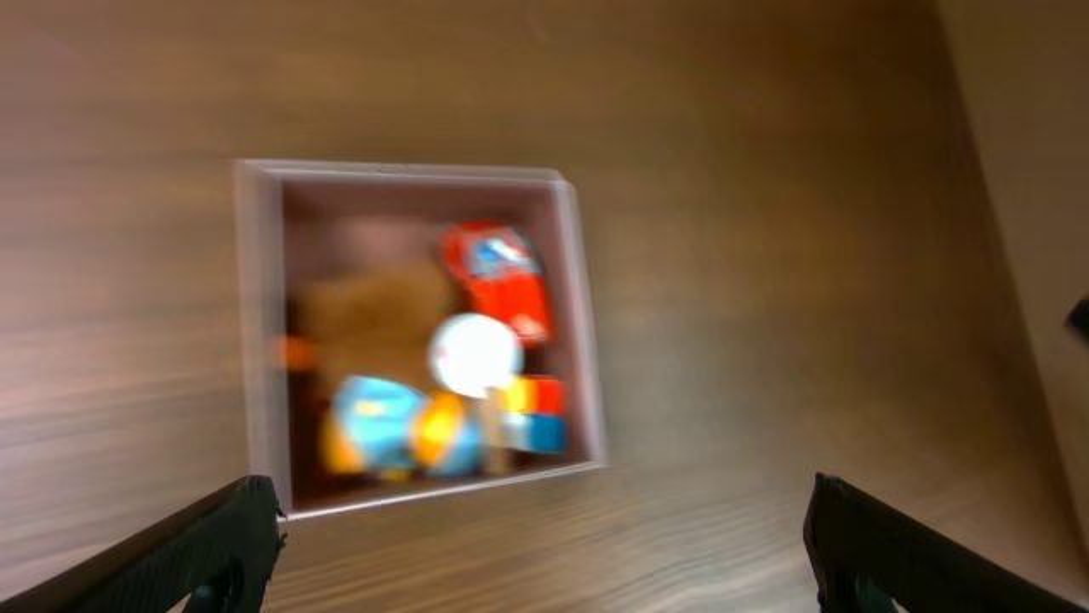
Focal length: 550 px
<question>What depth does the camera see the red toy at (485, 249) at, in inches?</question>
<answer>15.2 inches</answer>
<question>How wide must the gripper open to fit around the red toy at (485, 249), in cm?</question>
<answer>5.1 centimetres</answer>
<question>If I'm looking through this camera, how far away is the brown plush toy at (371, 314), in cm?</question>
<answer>36.6 centimetres</answer>
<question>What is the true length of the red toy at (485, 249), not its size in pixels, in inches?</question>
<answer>4.0 inches</answer>
